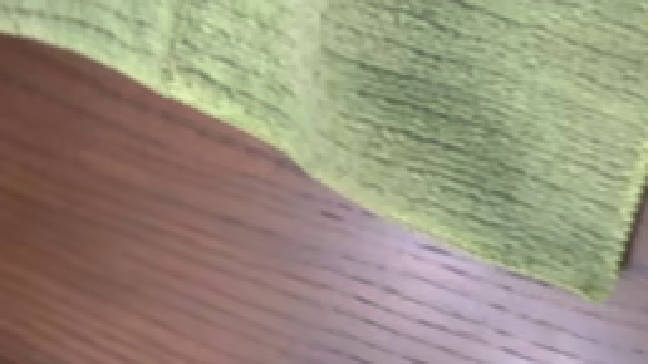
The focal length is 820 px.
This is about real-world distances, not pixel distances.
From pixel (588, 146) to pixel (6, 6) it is 7.9 in.
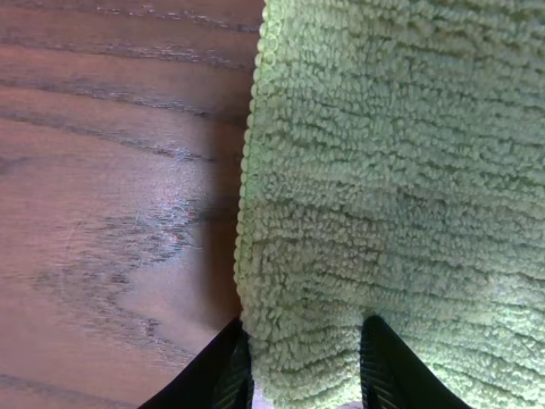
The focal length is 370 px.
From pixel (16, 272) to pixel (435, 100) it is 4.1 in.
